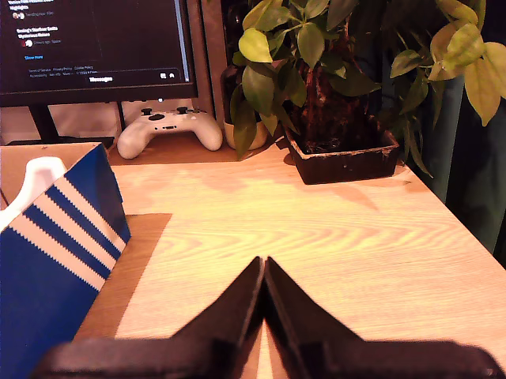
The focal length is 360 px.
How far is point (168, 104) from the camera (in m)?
0.596
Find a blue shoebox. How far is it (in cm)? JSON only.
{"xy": [55, 261], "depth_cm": 26.0}
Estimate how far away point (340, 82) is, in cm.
40.9
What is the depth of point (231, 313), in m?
0.089
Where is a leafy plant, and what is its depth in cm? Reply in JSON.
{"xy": [317, 54], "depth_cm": 35.8}
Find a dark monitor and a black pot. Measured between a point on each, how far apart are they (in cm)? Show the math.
Dark monitor: at (95, 48), depth ≈ 41.6 cm
Black pot: at (345, 158), depth ≈ 43.2 cm
Offset in the image plane ≈ 31.7 cm
Depth offset = 43.2 − 41.6 = 1.6 cm
Straight-line distance = √(offset in the image plane² + depth offset²) = √(31.7² + 1.6²) = 31.7 cm
